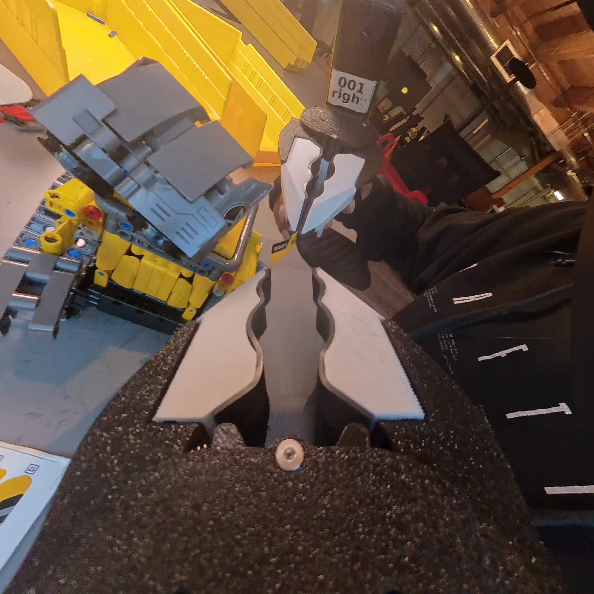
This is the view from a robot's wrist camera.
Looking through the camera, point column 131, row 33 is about 0.41m away.
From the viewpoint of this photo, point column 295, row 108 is 0.55m away.
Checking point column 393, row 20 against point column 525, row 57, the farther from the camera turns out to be point column 525, row 57.
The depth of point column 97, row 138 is 0.10m.
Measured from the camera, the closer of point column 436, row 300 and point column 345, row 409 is point column 345, row 409.
